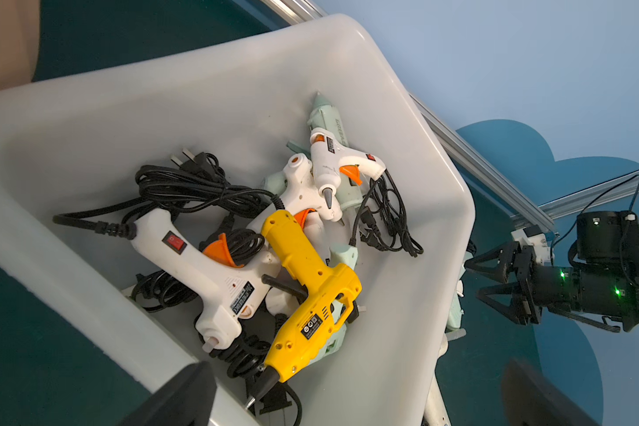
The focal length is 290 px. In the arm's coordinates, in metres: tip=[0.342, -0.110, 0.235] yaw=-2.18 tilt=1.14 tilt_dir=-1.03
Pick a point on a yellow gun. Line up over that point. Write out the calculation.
Yellow gun: at (331, 285)
Going straight down, the gripper lands at: (183, 370)
Gap right in the picture ≈ 0.083 m
Gap up in the picture ≈ 0.061 m
Picture right, in the arm's axes = (cos(yaw), sin(yaw)) = (cos(-2.18), sin(-2.18)) = (-0.572, -0.820)
Picture up, in the arm's axes = (-sin(yaw), cos(yaw)) = (0.820, -0.572)
Move = gap right · picture right + gap up · picture up = 0.083 · (-0.572, -0.820) + 0.061 · (0.820, -0.572) = (0.003, -0.103) m
Goal = tip + move = (0.342, -0.110) + (0.003, -0.103) = (0.345, -0.213) m
Distance to move = √(0.003² + (-0.103)²) = 0.103 m
Already lined up (within 0.02 m)? 0.103 ≥ 0.02, so no
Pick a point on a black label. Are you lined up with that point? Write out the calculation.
Black label: at (246, 293)
Going straight down, the gripper lands at: (183, 370)
Gap right in the picture ≈ 0.020 m
Gap up in the picture ≈ 0.052 m
Picture right, in the arm's axes = (cos(yaw), sin(yaw)) = (cos(-2.18), sin(-2.18)) = (-0.572, -0.820)
Picture up, in the arm's axes = (-sin(yaw), cos(yaw)) = (0.820, -0.572)
Move = gap right · picture right + gap up · picture up = 0.020 · (-0.572, -0.820) + 0.052 · (0.820, -0.572) = (0.031, -0.046) m
Goal = tip + move = (0.342, -0.110) + (0.031, -0.046) = (0.373, -0.156) m
Distance to move = √(0.031² + (-0.046)²) = 0.055 m
Lined up (within 0.02 m)? 0.055 ≥ 0.02, so no
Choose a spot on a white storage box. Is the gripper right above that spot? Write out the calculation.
White storage box: at (49, 146)
Going straight down, the gripper lands at: (183, 370)
Gap right in the picture ≈ -0.113 m
Gap up in the picture ≈ 0.094 m
Picture right, in the arm's axes = (cos(yaw), sin(yaw)) = (cos(-2.18), sin(-2.18)) = (-0.572, -0.820)
Picture up, in the arm's axes = (-sin(yaw), cos(yaw)) = (0.820, -0.572)
Move = gap right · picture right + gap up · picture up = -0.113 · (-0.572, -0.820) + 0.094 · (0.820, -0.572) = (0.142, 0.039) m
Goal = tip + move = (0.342, -0.110) + (0.142, 0.039) = (0.484, -0.071) m
Distance to move = √(0.142² + 0.039²) = 0.147 m
Lined up (within 0.02 m)? 0.147 ≥ 0.02, so no
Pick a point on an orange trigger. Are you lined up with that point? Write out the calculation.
Orange trigger: at (351, 170)
Going straight down, the gripper lands at: (183, 370)
Gap right in the picture ≈ 0.116 m
Gap up in the picture ≈ 0.198 m
Picture right, in the arm's axes = (cos(yaw), sin(yaw)) = (cos(-2.18), sin(-2.18)) = (-0.572, -0.820)
Picture up, in the arm's axes = (-sin(yaw), cos(yaw)) = (0.820, -0.572)
Move = gap right · picture right + gap up · picture up = 0.116 · (-0.572, -0.820) + 0.198 · (0.820, -0.572) = (0.096, -0.208) m
Goal = tip + move = (0.342, -0.110) + (0.096, -0.208) = (0.438, -0.318) m
Distance to move = √(0.096² + (-0.208)²) = 0.229 m
Lined up (within 0.02 m)? 0.229 ≥ 0.02, so no
